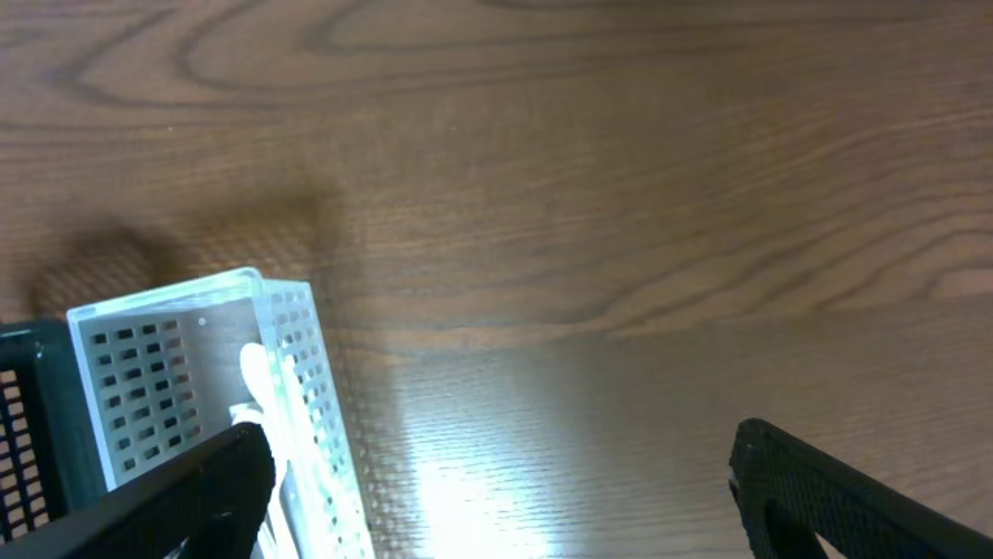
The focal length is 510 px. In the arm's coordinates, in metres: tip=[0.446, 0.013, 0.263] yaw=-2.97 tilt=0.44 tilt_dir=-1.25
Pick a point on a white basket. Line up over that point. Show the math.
White basket: pixel (160, 339)
Going straight down, the gripper lands at: (519, 327)
Error right in the picture ≈ -0.254 m
Error up in the picture ≈ -0.010 m
Picture right, in the arm's axes = (cos(yaw), sin(yaw)) = (cos(-2.97), sin(-2.97)) = (-0.985, -0.171)
Picture up, in the arm's axes = (-sin(yaw), cos(yaw)) = (0.171, -0.985)
Move = error right × picture right + error up × picture up = -0.254 × (-0.985, -0.171) + (-0.010) × (0.171, -0.985) = (0.248, 0.053) m
New position = tip + move = (0.446, 0.013) + (0.248, 0.053) = (0.694, 0.066) m
Distance to move = √(0.248² + 0.053²) = 0.254 m
Lined up already (within 0.02 m)? 0.254 ≥ 0.02, so no
